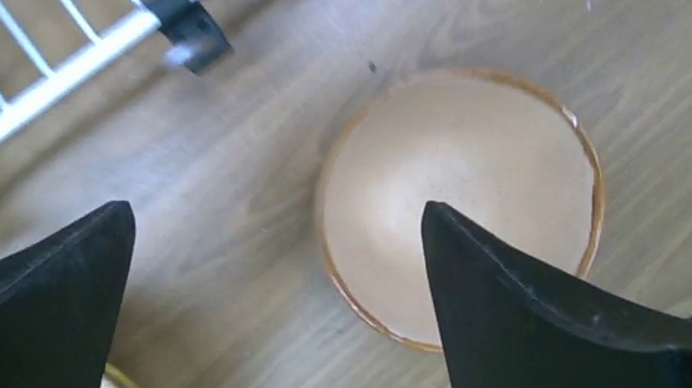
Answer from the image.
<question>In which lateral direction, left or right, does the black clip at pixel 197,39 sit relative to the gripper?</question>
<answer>Left for the black clip at pixel 197,39.</answer>
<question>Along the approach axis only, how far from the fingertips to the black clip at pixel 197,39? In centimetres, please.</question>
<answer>Still 9.8 cm.</answer>
